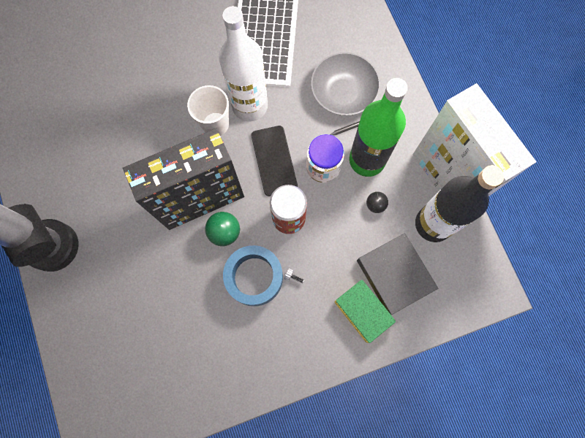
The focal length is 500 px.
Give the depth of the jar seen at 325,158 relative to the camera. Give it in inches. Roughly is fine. 36 inches
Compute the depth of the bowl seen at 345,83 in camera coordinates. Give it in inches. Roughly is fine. 42 inches
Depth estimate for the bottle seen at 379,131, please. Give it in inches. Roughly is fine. 32 inches
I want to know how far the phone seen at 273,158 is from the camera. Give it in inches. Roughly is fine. 40 inches
